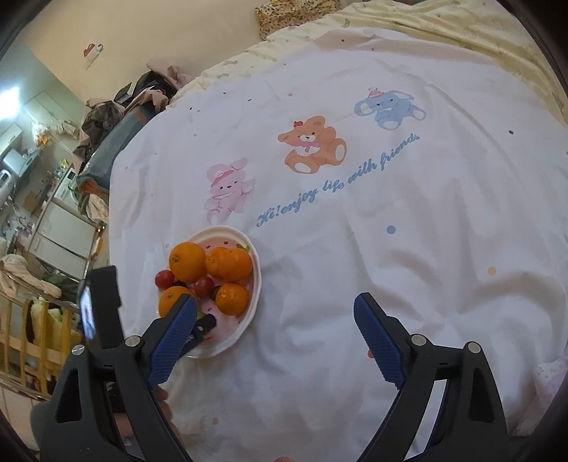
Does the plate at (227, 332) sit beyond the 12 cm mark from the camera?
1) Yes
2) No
1) Yes
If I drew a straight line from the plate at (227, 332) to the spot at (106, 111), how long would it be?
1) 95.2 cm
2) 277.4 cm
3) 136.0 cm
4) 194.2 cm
1) 95.2 cm
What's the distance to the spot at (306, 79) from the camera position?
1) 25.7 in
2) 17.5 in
2) 17.5 in
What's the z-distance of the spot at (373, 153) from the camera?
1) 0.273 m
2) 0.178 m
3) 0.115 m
1) 0.273 m
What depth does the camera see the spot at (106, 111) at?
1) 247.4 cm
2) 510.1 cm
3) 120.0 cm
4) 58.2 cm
4) 58.2 cm
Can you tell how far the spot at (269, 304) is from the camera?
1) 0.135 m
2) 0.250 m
2) 0.250 m
